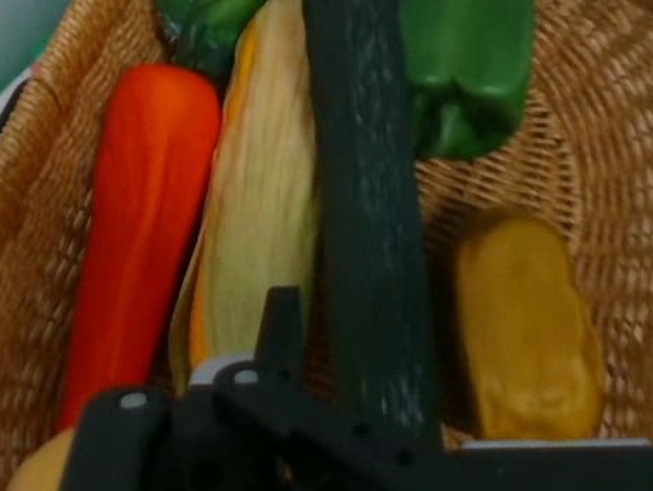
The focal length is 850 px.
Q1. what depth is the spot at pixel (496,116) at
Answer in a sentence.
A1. The spot at pixel (496,116) appears at a camera distance of 33.9 cm.

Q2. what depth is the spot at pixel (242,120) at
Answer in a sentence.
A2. The spot at pixel (242,120) appears at a camera distance of 32.9 cm.

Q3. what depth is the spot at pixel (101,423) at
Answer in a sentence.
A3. The spot at pixel (101,423) appears at a camera distance of 12.4 cm.

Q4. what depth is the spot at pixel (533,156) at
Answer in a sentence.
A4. The spot at pixel (533,156) appears at a camera distance of 38.7 cm.

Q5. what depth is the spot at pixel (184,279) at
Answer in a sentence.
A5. The spot at pixel (184,279) appears at a camera distance of 32.7 cm.

